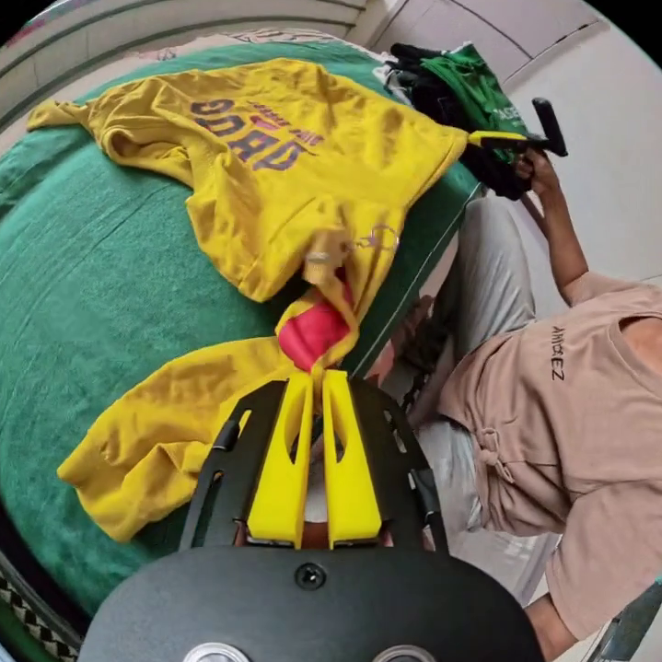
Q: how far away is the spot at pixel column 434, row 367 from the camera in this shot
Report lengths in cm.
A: 53.9 centimetres
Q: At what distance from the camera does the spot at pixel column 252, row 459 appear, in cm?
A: 7.3 centimetres
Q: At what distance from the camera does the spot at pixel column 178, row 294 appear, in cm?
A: 23.8 centimetres
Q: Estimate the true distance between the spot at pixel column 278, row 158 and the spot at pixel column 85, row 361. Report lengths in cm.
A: 32.1 centimetres
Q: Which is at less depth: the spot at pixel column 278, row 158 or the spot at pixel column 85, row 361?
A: The spot at pixel column 85, row 361
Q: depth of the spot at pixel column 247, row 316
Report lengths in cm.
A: 25.6 centimetres
